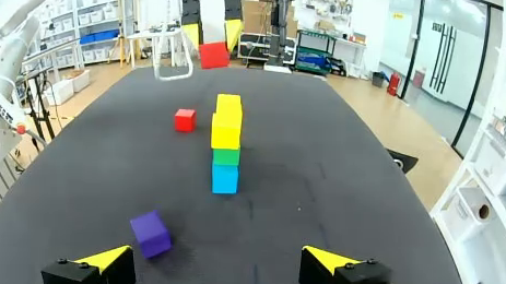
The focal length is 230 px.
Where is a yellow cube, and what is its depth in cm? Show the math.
Pixel: (224, 125)
Edges: (225, 149), (227, 114)
Span in the image = √((227 − 225)² + (149 − 114)²) = 35 px
Physical span ≈ 3.8 cm
Depth = focal length × physical span ÷ span in the image = 230 × 3.8 ÷ 35 = 25.0 cm
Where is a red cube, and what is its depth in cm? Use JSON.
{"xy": [214, 56], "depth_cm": 23.8}
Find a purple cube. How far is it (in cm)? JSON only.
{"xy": [151, 234], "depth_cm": 19.5}
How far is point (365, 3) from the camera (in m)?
2.905
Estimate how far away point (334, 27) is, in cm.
329.8
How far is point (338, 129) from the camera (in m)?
0.428
